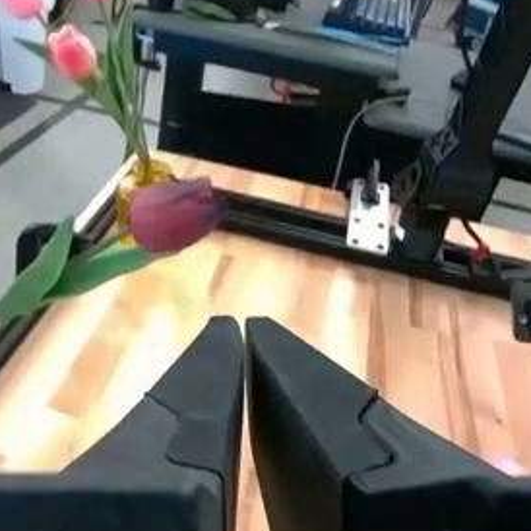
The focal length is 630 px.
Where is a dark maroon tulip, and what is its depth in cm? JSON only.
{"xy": [175, 206], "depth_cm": 28.3}
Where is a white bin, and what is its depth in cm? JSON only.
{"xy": [12, 68], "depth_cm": 332.8}
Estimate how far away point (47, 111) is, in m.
3.188
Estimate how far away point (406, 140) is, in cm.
100.6
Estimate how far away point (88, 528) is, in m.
0.035
